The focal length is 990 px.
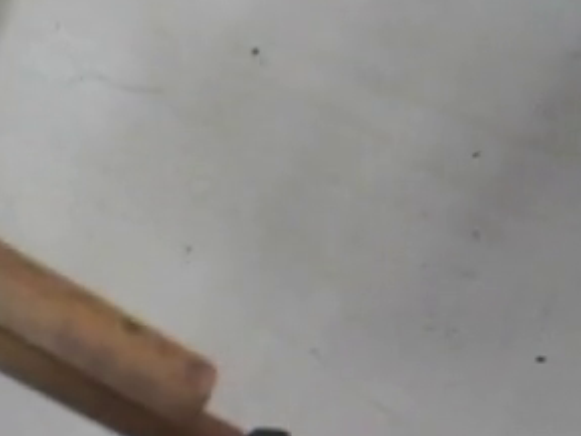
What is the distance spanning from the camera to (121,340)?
0.098m

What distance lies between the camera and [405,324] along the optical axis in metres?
0.159

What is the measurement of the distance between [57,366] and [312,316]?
70 millimetres

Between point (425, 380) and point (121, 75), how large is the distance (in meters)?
0.069

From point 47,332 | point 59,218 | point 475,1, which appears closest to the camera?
point 47,332

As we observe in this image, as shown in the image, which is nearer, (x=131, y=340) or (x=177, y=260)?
(x=131, y=340)

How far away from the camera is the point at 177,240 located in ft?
0.520

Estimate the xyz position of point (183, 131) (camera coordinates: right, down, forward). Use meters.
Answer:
(-0.016, -0.013, 0.151)

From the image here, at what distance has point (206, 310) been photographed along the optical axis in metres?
0.163

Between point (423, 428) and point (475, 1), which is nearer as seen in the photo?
point (475, 1)

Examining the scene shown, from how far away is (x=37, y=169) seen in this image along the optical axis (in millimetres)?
157

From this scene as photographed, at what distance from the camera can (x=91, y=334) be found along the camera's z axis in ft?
0.317

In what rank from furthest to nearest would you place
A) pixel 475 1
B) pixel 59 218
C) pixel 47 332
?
pixel 59 218 > pixel 475 1 > pixel 47 332

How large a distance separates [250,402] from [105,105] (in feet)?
0.184

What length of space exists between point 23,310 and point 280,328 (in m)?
0.072

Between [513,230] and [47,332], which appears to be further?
[513,230]

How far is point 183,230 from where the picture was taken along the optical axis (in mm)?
158

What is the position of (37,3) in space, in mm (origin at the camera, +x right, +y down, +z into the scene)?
(-38, -32, 146)

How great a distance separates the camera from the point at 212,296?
0.162 m

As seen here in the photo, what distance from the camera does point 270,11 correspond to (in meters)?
0.143

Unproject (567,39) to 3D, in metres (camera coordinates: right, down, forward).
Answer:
(0.037, -0.024, 0.139)
